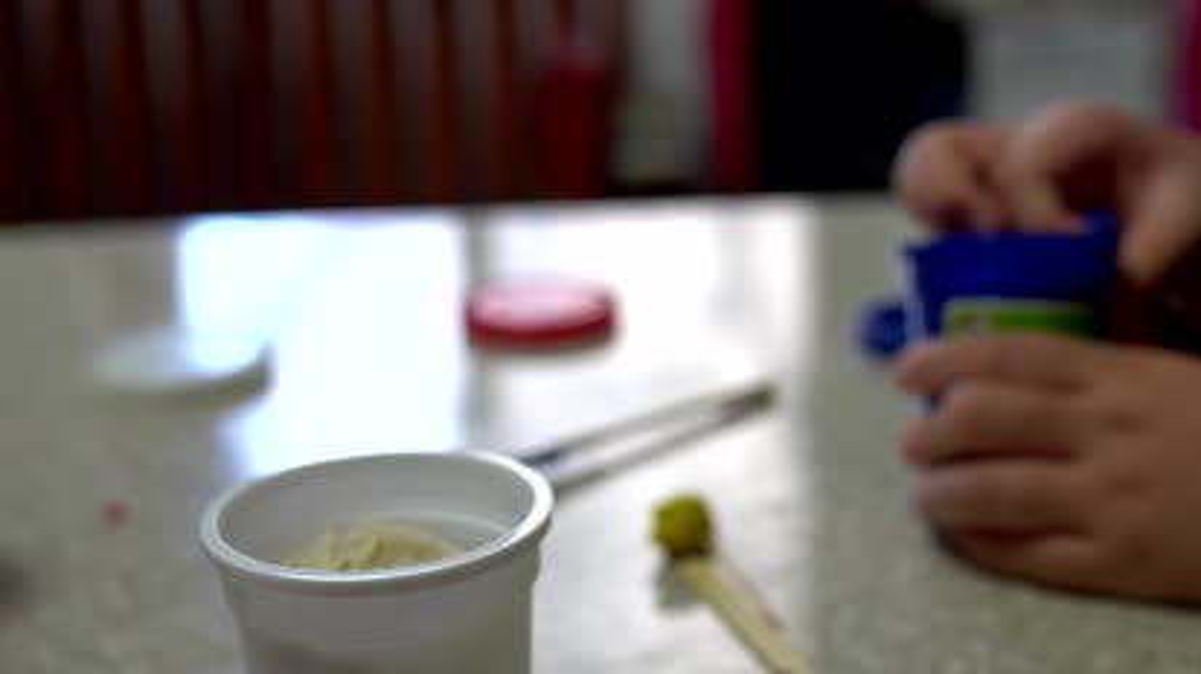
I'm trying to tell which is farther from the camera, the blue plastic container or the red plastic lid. red plastic lid
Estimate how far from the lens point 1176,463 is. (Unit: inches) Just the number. 24.6
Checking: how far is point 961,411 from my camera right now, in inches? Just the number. 25.6
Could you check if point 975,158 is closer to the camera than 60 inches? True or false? true
